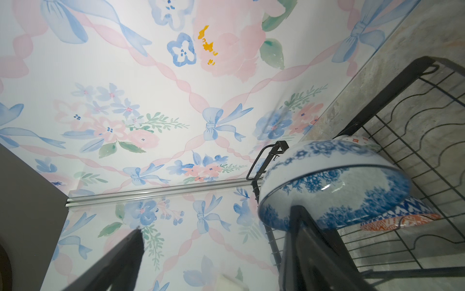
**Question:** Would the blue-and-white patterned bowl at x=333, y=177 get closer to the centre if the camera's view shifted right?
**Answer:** Yes.

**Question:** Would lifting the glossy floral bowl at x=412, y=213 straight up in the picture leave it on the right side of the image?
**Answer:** Yes.

